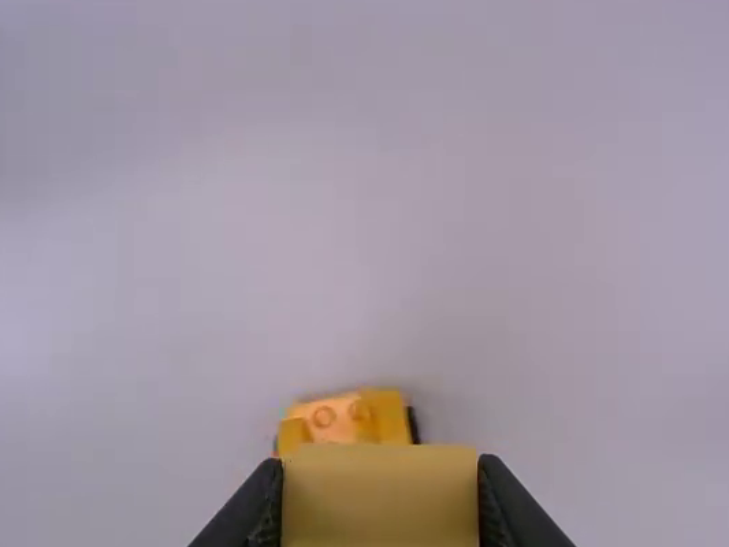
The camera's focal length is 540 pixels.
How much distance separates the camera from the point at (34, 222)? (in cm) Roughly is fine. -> 27 cm.
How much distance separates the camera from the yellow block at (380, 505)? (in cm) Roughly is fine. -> 8 cm.
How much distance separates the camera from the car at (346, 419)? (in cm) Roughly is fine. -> 22 cm.
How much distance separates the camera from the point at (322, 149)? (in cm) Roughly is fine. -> 26 cm.
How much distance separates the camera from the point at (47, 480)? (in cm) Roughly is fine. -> 26 cm.
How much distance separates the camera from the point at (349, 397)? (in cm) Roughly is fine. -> 23 cm.
